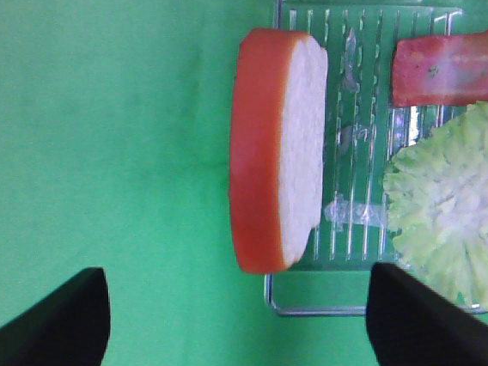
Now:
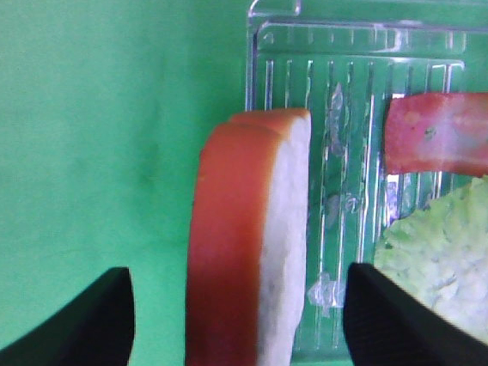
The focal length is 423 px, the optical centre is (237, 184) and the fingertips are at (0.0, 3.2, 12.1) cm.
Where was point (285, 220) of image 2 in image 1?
[302, 108]
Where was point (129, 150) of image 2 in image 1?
[175, 87]
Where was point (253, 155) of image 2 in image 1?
[276, 49]
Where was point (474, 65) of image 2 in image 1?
[472, 12]
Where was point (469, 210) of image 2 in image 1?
[465, 134]
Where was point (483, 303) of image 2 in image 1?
[476, 212]
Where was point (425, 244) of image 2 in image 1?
[428, 167]
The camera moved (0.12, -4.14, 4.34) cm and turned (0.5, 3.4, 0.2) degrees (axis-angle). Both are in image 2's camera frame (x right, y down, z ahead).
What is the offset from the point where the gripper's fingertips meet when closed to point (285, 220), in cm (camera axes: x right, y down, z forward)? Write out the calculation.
Match in image 1: (302, 108)
Lens distortion: small
Without the rotation = (302, 108) rotated by (-0.5, -3.4, -0.2) degrees = (276, 112)
Parallax in y = 112 − 220 = -108 px
Pixels from centre = 112 − 184 = -72 px
Depth = (focal length × move down − pixels from centre × move ahead) ÷ parallax = (423 × (-4.14) − (-72) × 4.34) ÷ (-108) = (-1751.22 − (-312.48)) ÷ (-108) = -1438.74 ÷ (-108) = 13.3 cm
Right of the camera = (x − centre x) × depth ÷ focal length = (285 − 237) × 13.3 ÷ 423 = 1.5 cm
Down from the camera = (y − centre y) × depth ÷ focal length = (220 − 184) × 13.3 ÷ 423 = 1.1 cm
From the fingertips = (right, down, depth) − fingertips = (1.5, 1.1, 13.3) − (0.0, 3.2, 12.1) = (1.5, -2.1, 1.2) cm
Would closing now pinch that exact spot? no
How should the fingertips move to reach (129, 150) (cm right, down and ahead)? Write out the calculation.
Match in image 1: (175, 87)
Lens distortion: small
Without the rotation = (175, 87) rotated by (-0.5, -3.4, -0.2) degrees = (149, 90)
Parallax in y = 90 − 150 = -60 px
Pixels from centre = 90 − 184 = -94 px
Depth = (focal length × move down − pixels from centre × move ahead) ÷ parallax = (423 × (-4.14) − (-94) × 4.34) ÷ (-60) = (-1751.22 − (-407.96)) ÷ (-60) = -1343.26 ÷ (-60) = 22.4 cm
Right of the camera = (x − centre x) × depth ÷ focal length = (129 − 237) × 22.4 ÷ 423 = -5.7 cm
Down from the camera = (y − centre y) × depth ÷ focal length = (150 − 184) × 22.4 ÷ 423 = -1.8 cm
From the fingertips = (right, down, depth) − fingertips = (-5.7, -1.8, 22.4) − (0.0, 3.2, 12.1) = (-5.7, -5.0, 10.3) cm
Would closing now pinch that exact spot? no
